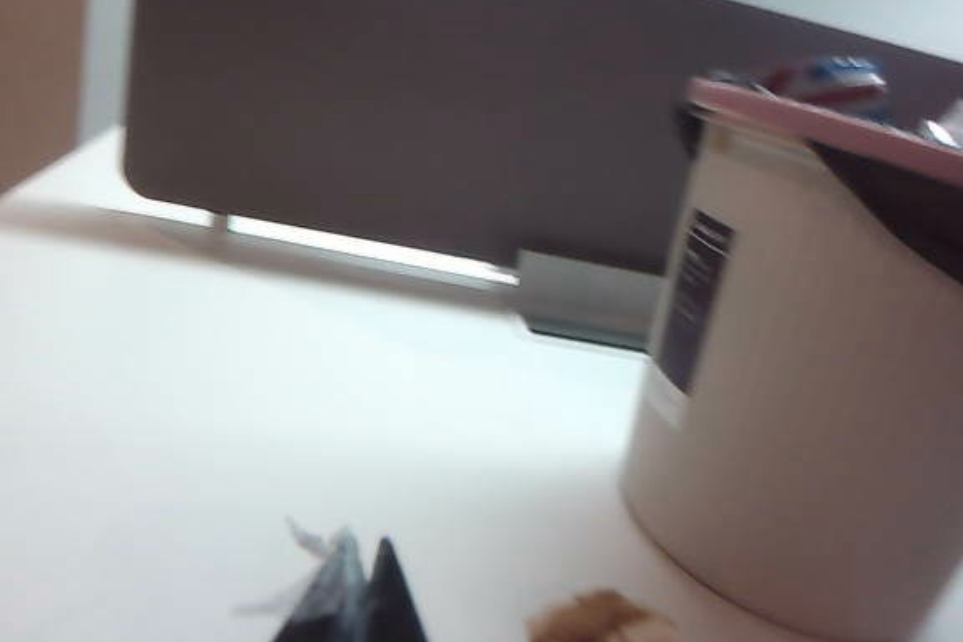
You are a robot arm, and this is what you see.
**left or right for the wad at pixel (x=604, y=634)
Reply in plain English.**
To grasp the wad at pixel (x=604, y=634), the jaws have to slide right.

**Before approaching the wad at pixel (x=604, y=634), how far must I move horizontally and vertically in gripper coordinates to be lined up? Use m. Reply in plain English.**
The alignment correction needed for the wad at pixel (x=604, y=634) in the tool frame is 0.077m right and 0.219m down.

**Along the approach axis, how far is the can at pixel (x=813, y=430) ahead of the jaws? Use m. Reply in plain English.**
The forward offset of the can at pixel (x=813, y=430) from the gripper's fingertips along the gripper's axis is 0.226m.

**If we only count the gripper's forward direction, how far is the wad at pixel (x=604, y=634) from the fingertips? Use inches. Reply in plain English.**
Only counting the approach direction, the wad at pixel (x=604, y=634) is forward of the fingertip plane by 5.7in.

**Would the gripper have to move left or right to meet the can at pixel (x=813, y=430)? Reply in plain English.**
The can at pixel (x=813, y=430) is positioned to the gripper's right.

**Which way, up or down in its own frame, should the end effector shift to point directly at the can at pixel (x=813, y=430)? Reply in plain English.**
To aim directly at the can at pixel (x=813, y=430), the end effector must shift, in its own frame, down.

